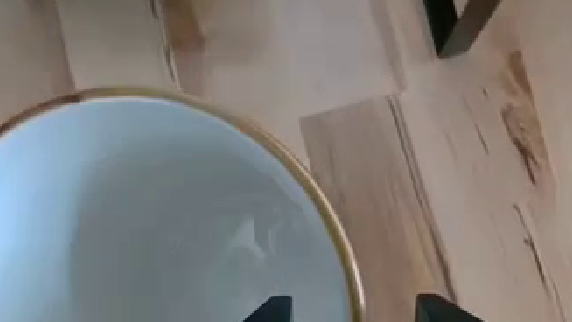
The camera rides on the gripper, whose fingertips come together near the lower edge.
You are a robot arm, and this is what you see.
Operator: Distance between end-effector fingertips and the white mug?
1: 6.8 centimetres
2: 4.3 centimetres
3: 1.7 centimetres
4: 2.7 centimetres
Robot: 1
